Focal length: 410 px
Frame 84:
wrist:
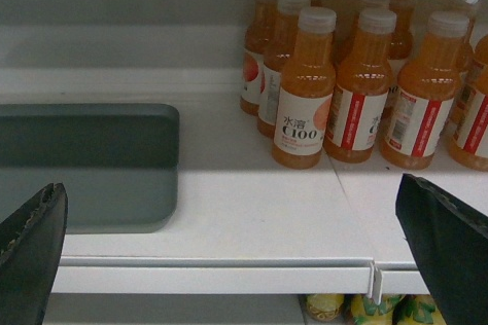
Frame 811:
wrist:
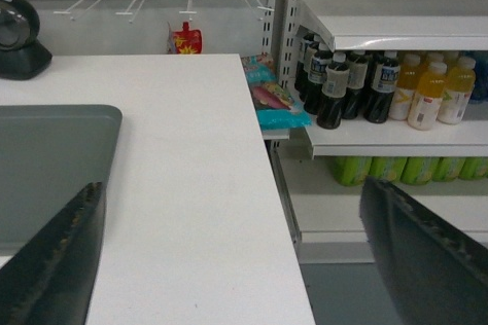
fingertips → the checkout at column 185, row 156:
427 mm
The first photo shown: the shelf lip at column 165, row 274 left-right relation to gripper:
Left
